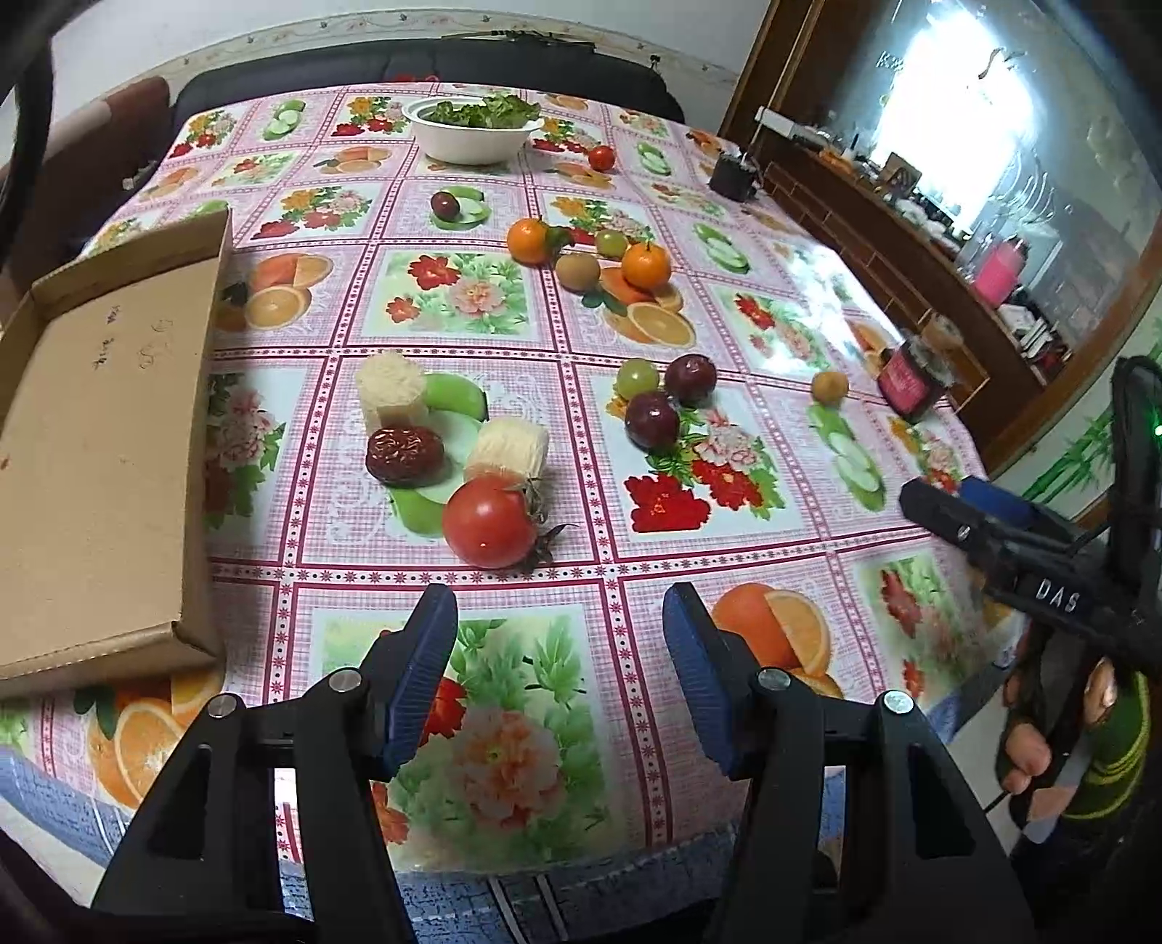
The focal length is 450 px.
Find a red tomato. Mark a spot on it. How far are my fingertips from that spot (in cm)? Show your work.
Where the fingertips would meet: at (558, 593), depth: about 13.1 cm
Red tomato: at (490, 529), depth: about 14.2 cm
Ahead = object depth - fingertip depth = 14.2 - 13.1 = 1.1 cm
Right of the fingertips: about -2.2 cm
Down from the fingertips: about -1.8 cm
Distance = sqrt(ahead^2 + right^2 + down^2) = sqrt(1.1^2 + (-2.2)^2 + (-1.8)^2) = 3.0 cm
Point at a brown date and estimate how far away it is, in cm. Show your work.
Location: (401, 454)
Edge pixels: (404, 427), (404, 485)
Size in the image = 485 - 427 = 58 px
Real size: about 2.3 cm
Depth = focal length * real size / size in the image = 450 * 2.3 / 58 = 17.8 cm
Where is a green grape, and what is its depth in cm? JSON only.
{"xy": [639, 375], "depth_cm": 21.9}
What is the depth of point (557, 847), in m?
0.105
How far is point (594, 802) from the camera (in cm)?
11.6
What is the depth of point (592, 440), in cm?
21.0
